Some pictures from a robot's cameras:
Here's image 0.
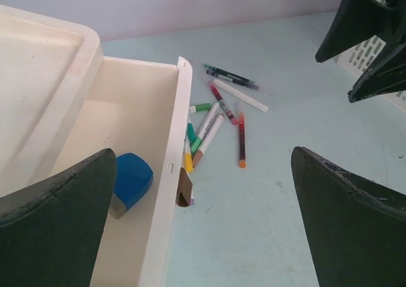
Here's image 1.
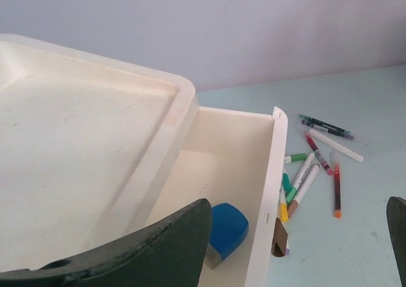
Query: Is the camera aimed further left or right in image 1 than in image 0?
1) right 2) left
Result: 2
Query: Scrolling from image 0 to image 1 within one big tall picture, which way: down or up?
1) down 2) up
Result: 2
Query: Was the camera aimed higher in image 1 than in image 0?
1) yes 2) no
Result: 1
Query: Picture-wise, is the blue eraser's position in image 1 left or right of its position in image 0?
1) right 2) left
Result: 1
